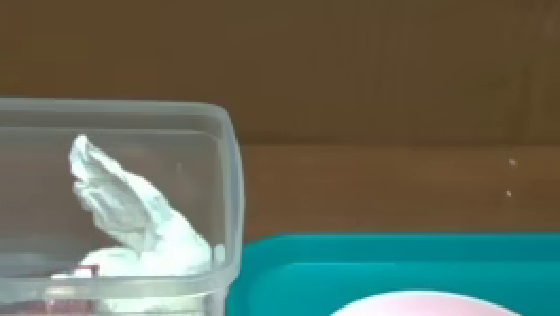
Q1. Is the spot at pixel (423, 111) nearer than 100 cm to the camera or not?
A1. yes

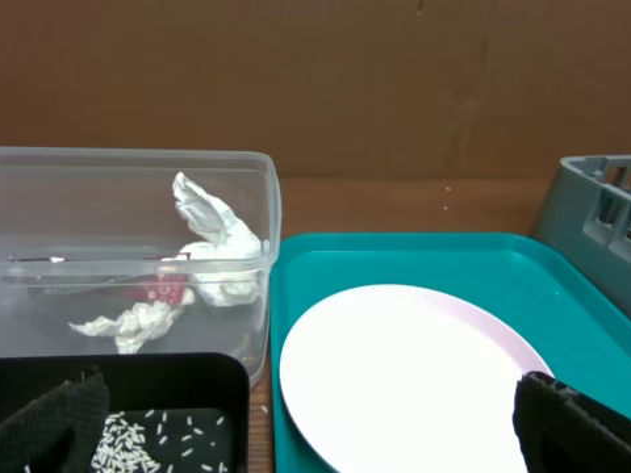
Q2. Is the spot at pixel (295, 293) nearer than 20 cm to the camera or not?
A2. no

